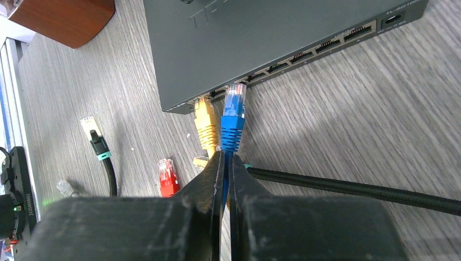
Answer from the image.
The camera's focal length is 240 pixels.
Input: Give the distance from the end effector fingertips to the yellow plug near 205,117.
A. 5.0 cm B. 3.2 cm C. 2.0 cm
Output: B
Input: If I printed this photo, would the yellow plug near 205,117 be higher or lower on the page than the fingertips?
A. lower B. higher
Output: B
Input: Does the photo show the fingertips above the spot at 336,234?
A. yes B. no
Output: A
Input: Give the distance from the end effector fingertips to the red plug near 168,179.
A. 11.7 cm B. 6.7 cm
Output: B
